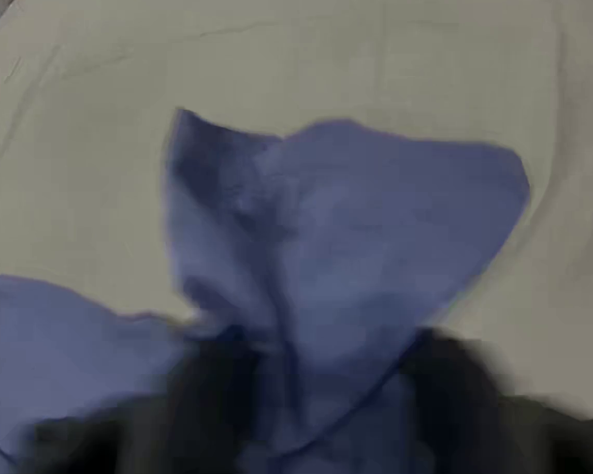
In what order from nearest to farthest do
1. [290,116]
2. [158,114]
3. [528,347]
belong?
[528,347]
[290,116]
[158,114]

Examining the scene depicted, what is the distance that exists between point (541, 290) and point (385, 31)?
0.179m

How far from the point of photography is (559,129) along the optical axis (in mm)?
118

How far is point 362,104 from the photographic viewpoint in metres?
0.145

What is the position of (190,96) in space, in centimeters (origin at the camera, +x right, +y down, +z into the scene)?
(-7.0, -8.8, 16.9)

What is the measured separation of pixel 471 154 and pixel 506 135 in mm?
68

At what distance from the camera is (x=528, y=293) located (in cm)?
10.8

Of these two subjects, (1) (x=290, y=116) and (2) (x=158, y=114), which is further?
(2) (x=158, y=114)

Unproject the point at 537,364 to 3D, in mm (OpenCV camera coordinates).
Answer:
(111, 65, 100)

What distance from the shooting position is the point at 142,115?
0.571ft

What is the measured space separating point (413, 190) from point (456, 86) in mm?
99

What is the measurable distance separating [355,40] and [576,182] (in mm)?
161

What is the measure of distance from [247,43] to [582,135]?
0.757 ft

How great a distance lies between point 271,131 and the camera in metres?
0.151

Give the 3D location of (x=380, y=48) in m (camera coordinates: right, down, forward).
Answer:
(0.050, -0.116, 0.151)

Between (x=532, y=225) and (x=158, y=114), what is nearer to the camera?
(x=532, y=225)

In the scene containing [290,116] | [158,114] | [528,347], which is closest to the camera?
[528,347]

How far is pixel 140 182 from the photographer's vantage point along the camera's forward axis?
16.2 cm

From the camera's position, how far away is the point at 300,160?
10.3 cm

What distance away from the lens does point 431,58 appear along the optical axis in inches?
5.65

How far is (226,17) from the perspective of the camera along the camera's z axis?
0.183 meters

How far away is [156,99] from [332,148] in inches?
5.76

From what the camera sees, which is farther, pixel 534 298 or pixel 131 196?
pixel 131 196
